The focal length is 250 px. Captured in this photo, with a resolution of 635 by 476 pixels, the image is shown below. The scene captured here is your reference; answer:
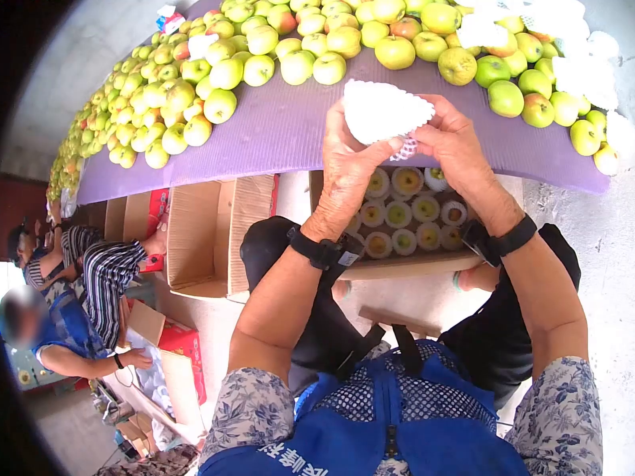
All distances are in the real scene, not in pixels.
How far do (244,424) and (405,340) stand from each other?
31.7cm

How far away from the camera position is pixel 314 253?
28.3 centimetres

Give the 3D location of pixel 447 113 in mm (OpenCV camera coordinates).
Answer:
(138, -144, 220)

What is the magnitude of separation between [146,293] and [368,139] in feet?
4.379

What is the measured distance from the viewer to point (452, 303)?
655mm

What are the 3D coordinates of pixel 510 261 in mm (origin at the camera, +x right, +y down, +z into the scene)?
(218, 26, 215)

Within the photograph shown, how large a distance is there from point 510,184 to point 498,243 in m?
0.609

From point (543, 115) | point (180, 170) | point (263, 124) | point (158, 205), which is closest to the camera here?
point (543, 115)

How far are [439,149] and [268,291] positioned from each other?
25.2 centimetres

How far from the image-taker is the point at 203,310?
3.060 feet

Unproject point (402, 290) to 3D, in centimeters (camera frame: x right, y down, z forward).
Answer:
(25.7, 16.1, 70.0)

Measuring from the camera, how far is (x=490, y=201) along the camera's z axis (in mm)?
204

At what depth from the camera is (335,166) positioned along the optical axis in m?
0.255

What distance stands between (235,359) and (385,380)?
0.193 metres

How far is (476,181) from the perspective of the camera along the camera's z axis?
0.205 meters

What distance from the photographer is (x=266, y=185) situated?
68.6 centimetres

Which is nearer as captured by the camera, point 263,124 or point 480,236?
point 480,236

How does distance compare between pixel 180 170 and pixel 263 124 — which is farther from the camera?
pixel 180 170

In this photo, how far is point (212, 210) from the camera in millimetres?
880

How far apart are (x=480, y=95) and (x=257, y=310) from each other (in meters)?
0.473

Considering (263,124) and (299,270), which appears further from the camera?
(263,124)

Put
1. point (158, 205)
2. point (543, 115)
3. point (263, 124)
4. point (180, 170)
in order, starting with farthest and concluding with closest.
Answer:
point (158, 205) > point (180, 170) > point (263, 124) > point (543, 115)

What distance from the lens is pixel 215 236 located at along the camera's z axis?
925 millimetres
